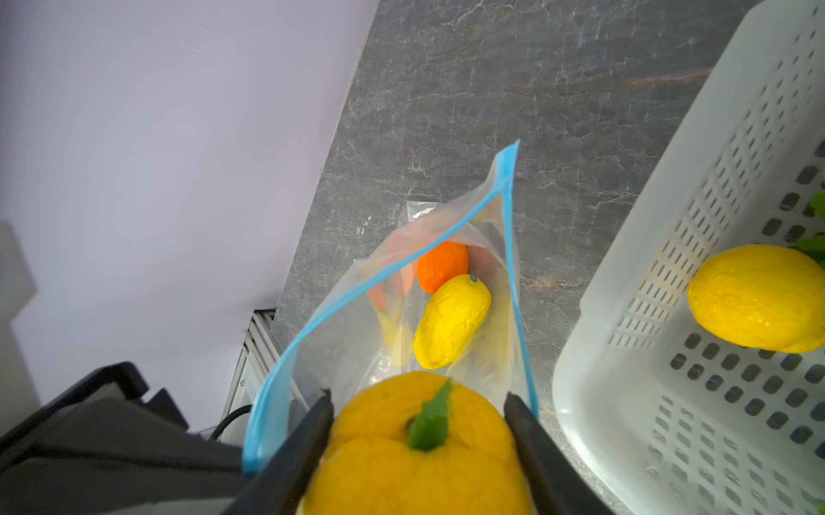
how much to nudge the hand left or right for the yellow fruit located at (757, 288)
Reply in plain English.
Lining my fingers up with the yellow fruit located at (757, 288) takes a sideways move of 172 millimeters right.
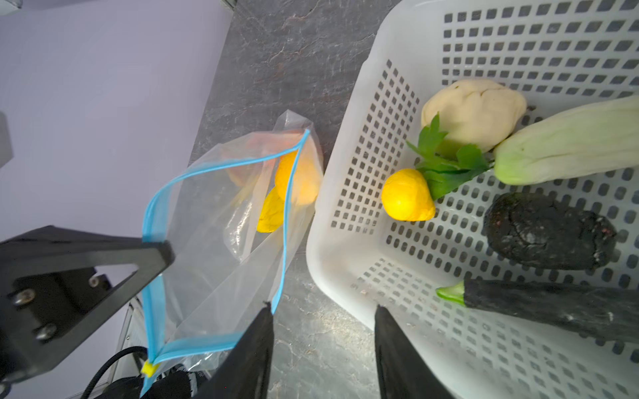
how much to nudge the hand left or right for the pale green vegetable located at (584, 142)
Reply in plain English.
Lining my fingers up with the pale green vegetable located at (584, 142) takes a sideways move of 201 millimeters right.
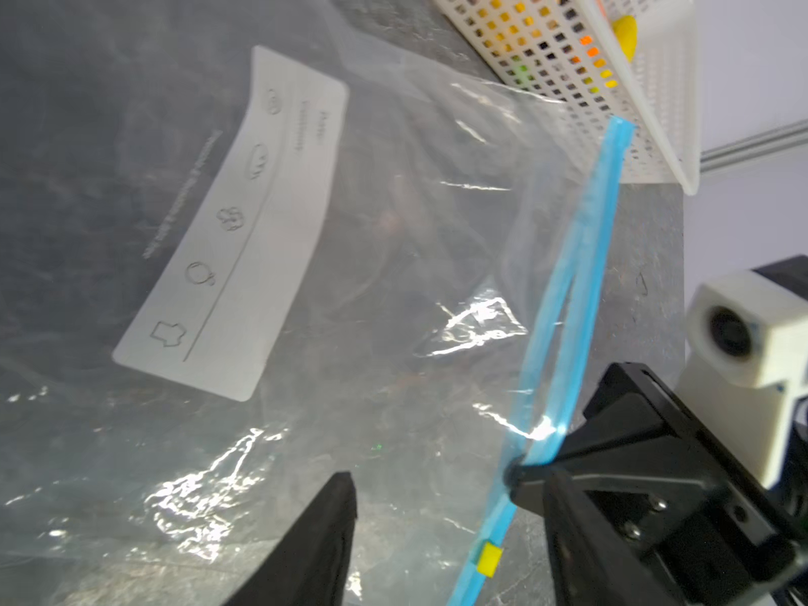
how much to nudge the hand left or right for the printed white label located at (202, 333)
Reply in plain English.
Lining my fingers up with the printed white label located at (202, 333) takes a sideways move of 109 millimeters left.
